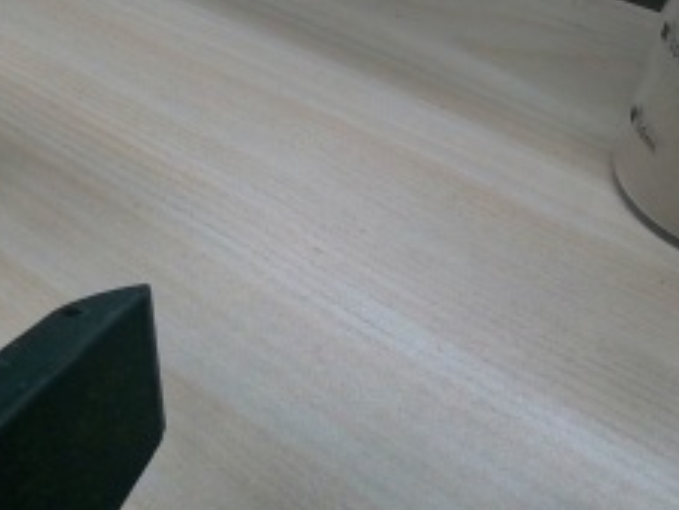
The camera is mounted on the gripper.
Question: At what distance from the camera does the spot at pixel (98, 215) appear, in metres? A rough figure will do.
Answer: 0.16m

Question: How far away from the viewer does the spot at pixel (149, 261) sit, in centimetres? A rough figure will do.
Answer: 15cm

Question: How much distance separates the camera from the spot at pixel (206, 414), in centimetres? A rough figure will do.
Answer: 13cm

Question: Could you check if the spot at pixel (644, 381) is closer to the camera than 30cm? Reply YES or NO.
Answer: YES

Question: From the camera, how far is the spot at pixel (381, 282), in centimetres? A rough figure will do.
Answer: 14cm

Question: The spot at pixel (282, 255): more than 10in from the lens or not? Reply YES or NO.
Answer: NO

